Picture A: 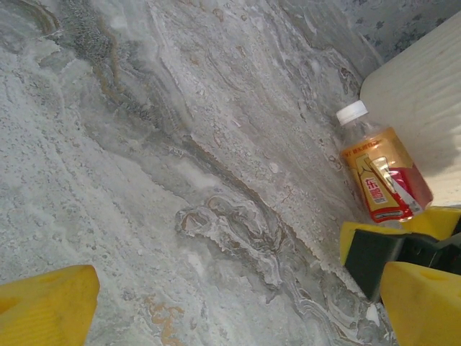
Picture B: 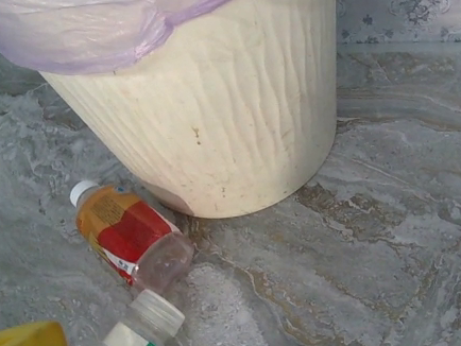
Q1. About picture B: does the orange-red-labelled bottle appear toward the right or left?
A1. left

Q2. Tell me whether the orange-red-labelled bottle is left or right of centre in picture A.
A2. right

